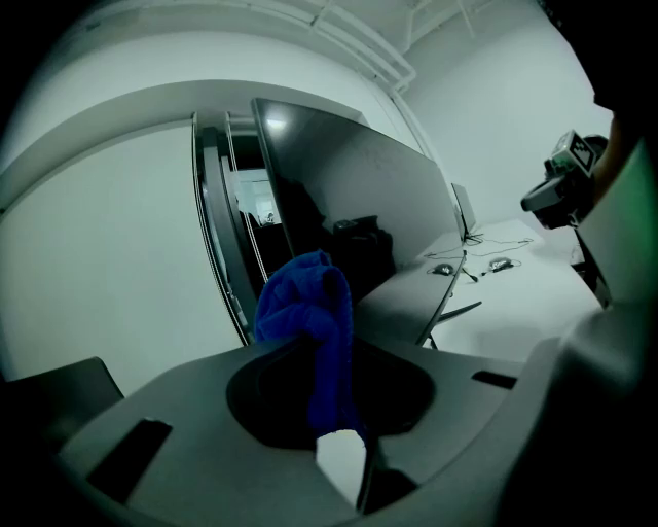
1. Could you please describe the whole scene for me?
A bright blue cloth is held up close to the camera, between the grey parts of a gripper. Behind it is a large dark screen beside a white surface with cables lying on it. The room has pale walls, and white pipes run along the ceiling.
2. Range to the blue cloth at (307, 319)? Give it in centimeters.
8.6
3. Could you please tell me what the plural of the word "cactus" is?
Cacti or cactuses
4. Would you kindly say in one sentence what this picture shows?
It shows a wide-angle view from a gripper with a blue cloth in front of a large dark screen in a pale-walled room.
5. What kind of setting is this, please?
An indoor room with pale walls
